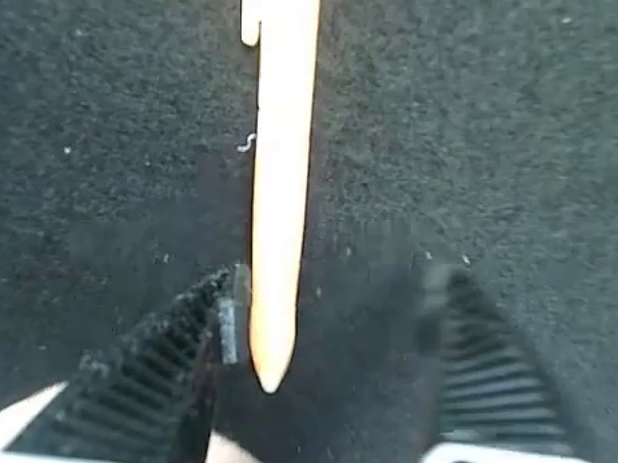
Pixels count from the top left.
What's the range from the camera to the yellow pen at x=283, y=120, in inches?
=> 5.0 in
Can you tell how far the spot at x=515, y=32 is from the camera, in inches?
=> 5.0 in
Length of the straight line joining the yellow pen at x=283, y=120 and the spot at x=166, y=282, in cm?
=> 5.6 cm
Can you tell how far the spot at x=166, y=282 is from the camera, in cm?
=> 15.5 cm
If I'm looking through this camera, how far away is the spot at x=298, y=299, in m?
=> 0.159 m
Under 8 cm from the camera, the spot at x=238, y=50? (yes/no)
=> no
